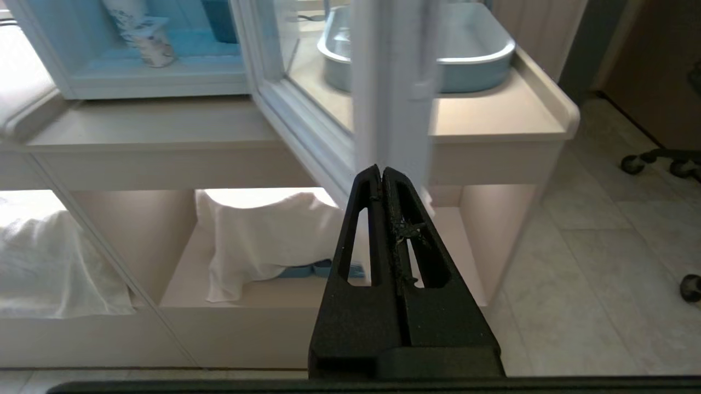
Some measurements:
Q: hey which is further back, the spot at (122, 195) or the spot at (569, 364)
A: the spot at (569, 364)
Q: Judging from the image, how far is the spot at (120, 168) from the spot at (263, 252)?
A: 14.4 inches
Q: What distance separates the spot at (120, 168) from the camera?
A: 22.1 inches
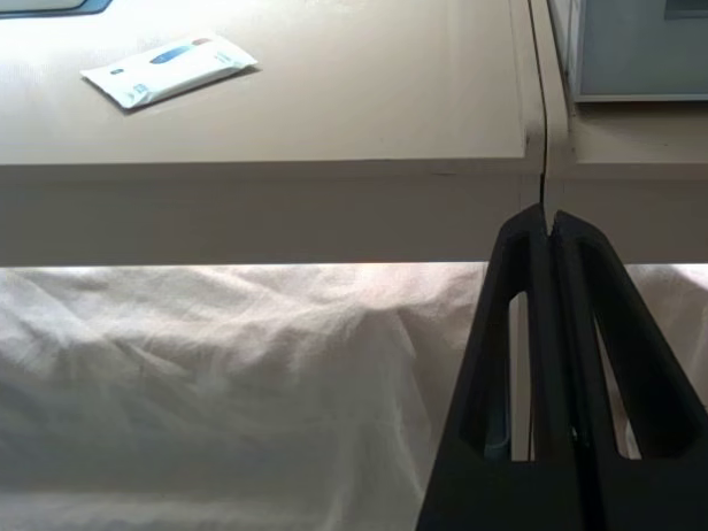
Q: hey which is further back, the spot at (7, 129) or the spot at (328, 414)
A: the spot at (328, 414)
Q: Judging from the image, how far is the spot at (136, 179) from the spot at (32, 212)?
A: 3.6 inches
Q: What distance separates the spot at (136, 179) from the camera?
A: 23.1 inches
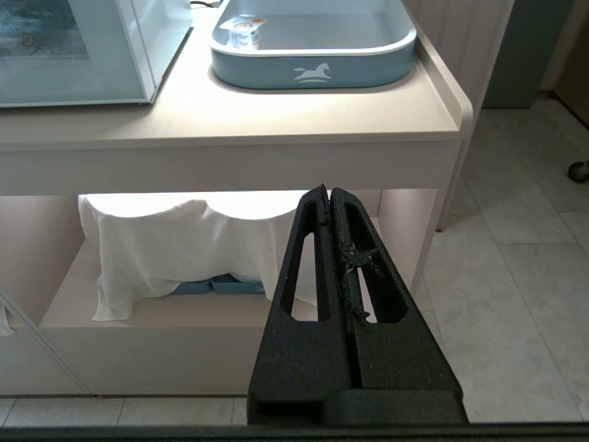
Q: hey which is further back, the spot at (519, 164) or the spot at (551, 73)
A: the spot at (551, 73)
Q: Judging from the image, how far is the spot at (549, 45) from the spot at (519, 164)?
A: 29.0 inches
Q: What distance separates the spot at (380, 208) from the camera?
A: 42.0 inches
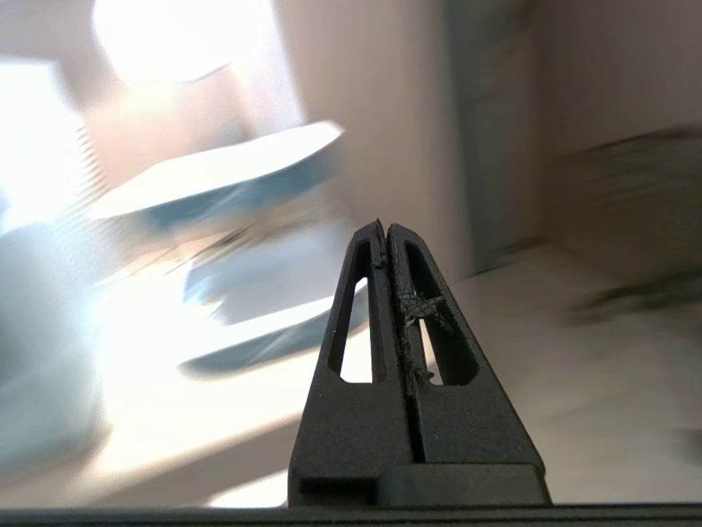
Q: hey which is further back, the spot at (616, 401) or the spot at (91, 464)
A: the spot at (616, 401)
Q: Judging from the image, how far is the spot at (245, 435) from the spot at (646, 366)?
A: 66.4 inches
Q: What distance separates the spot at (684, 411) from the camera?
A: 61.0 inches
